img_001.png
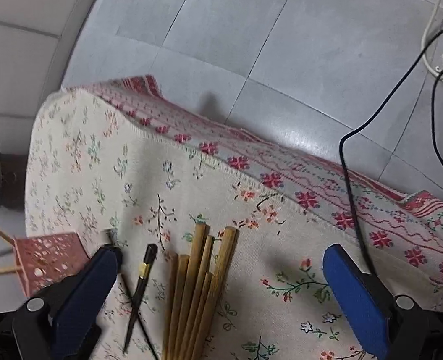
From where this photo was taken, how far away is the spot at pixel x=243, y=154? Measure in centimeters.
19.8cm

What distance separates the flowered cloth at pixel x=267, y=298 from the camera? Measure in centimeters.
16.7cm

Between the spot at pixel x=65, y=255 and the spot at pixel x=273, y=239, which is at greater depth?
the spot at pixel x=65, y=255

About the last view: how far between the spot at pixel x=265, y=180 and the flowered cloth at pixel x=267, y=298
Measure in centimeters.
8.4cm

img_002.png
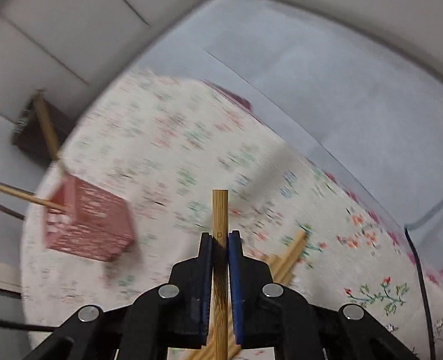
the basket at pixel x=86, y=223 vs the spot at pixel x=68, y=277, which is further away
the spot at pixel x=68, y=277

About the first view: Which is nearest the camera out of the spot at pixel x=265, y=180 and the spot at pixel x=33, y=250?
the spot at pixel x=265, y=180

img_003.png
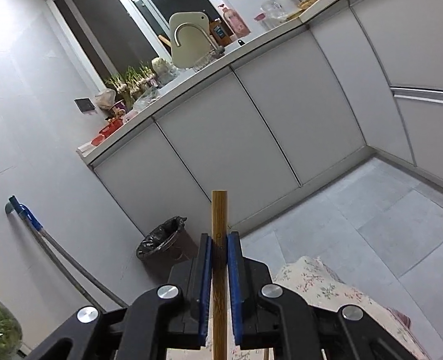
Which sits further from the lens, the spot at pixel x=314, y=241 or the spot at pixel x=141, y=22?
the spot at pixel x=141, y=22

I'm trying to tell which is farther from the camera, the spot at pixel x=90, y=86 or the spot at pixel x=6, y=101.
the spot at pixel x=90, y=86

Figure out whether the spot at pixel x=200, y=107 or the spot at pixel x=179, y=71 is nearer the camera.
the spot at pixel x=200, y=107

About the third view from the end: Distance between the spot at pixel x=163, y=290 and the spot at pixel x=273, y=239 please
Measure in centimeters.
12.8cm

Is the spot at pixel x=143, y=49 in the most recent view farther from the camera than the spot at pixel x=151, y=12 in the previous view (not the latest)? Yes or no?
yes

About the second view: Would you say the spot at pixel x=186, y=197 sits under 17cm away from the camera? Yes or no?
no

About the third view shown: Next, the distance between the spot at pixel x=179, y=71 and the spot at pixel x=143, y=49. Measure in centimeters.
35.2cm

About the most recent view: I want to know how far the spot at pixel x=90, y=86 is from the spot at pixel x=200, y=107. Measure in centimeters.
103.7cm

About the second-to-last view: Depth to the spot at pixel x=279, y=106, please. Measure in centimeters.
61.8cm

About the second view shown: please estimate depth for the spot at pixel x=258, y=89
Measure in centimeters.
67.4cm

